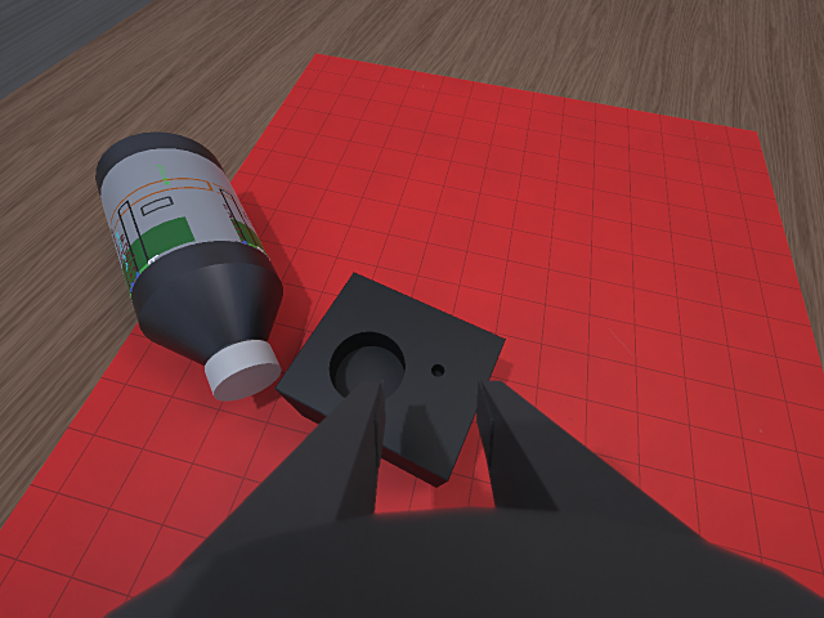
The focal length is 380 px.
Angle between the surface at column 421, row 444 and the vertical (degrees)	90
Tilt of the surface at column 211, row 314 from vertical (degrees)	55
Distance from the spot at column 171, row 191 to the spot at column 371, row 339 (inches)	5
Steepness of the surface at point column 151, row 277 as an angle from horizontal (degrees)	25
